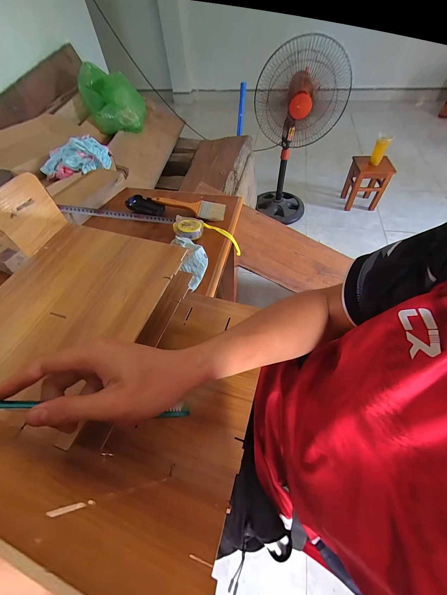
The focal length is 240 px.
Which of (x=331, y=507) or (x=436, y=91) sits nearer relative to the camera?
(x=331, y=507)

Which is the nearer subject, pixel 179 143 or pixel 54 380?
pixel 54 380

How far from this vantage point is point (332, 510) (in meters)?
0.257

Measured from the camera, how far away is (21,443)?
0.595 ft

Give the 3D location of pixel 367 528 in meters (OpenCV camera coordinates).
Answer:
(0.137, 0.219, 0.227)

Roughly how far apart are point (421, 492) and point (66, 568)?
24.0cm

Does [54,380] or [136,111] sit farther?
[136,111]

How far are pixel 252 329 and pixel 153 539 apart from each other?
203 millimetres

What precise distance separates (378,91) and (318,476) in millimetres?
2460

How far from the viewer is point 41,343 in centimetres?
28.3

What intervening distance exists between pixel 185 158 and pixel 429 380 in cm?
143.5

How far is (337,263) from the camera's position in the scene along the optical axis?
106.8cm

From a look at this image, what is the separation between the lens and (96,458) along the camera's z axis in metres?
0.240

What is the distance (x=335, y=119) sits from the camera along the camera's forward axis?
3.444 ft

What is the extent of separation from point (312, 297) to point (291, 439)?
199mm

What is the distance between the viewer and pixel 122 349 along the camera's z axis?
20.5cm

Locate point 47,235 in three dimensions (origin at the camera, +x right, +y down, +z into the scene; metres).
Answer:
(-0.289, -0.103, 0.393)

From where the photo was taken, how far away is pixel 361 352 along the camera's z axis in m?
0.252

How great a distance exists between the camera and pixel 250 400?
0.353 m

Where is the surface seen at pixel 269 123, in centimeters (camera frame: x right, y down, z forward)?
(21.4, -81.9, 112.4)

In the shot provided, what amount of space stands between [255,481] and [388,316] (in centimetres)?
31.2

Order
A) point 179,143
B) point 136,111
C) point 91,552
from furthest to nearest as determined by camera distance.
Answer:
point 179,143
point 136,111
point 91,552

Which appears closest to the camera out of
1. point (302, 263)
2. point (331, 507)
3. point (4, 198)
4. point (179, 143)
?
point (331, 507)
